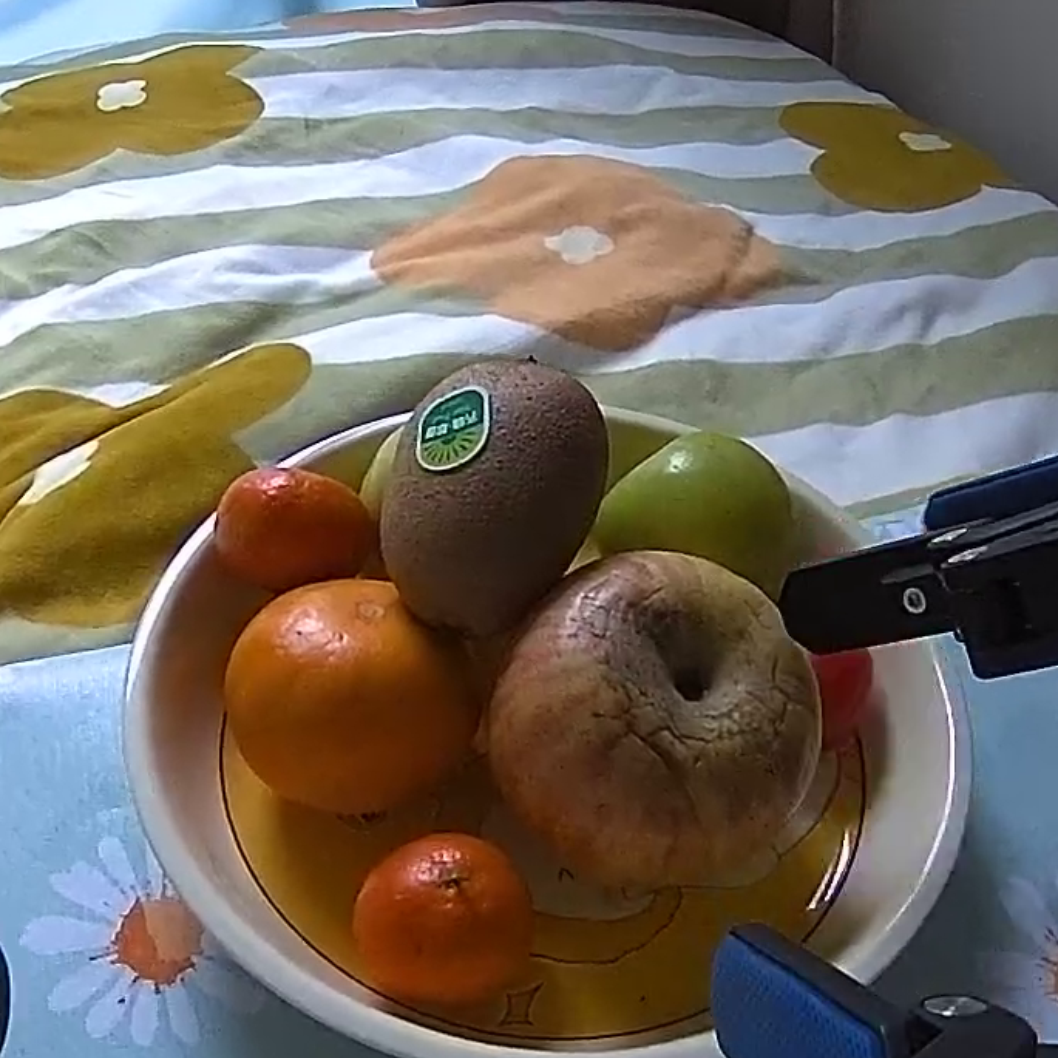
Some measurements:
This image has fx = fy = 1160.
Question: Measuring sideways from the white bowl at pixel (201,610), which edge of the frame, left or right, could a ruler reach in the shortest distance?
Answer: left

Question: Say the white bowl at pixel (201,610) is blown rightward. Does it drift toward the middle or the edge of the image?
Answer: the middle

